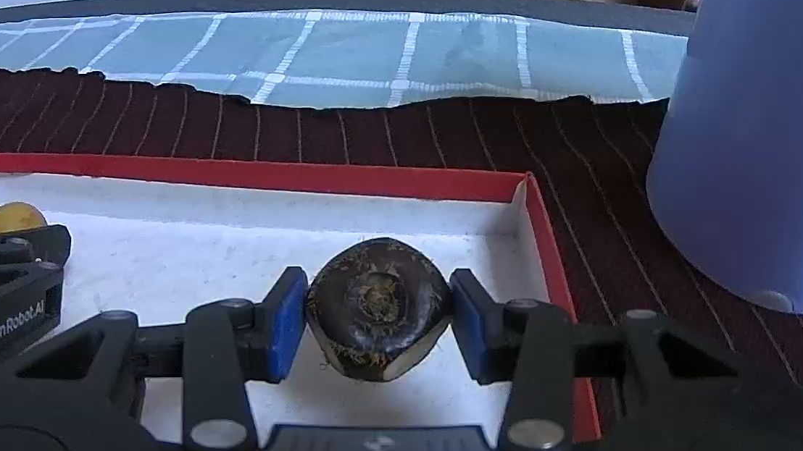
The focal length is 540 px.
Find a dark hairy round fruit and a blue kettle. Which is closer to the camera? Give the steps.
Dark hairy round fruit: pixel (380, 301), depth ~ 12.7 cm
Blue kettle: pixel (799, 137), depth ~ 16.5 cm
Depths: 12.7 < 16.5
Closer: dark hairy round fruit
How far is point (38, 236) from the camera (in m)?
0.174
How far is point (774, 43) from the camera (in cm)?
16.6
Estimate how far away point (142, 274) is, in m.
0.222
